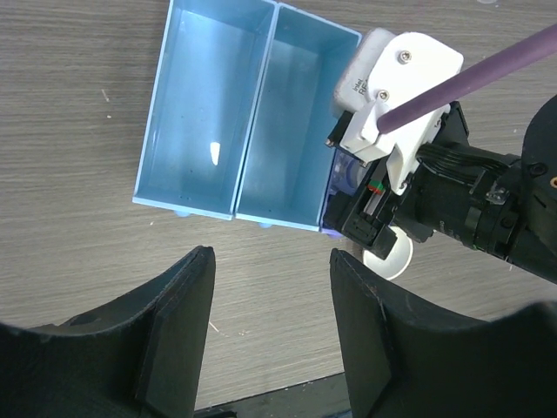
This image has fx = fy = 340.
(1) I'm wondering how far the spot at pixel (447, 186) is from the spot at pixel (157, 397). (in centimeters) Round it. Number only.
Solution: 18
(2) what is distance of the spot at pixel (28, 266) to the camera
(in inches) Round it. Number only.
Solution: 12
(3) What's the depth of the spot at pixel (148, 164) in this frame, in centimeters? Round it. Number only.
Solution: 29
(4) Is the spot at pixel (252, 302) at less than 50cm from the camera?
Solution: yes
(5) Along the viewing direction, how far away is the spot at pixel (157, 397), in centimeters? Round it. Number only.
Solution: 8
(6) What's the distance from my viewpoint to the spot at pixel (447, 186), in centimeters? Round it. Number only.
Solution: 20
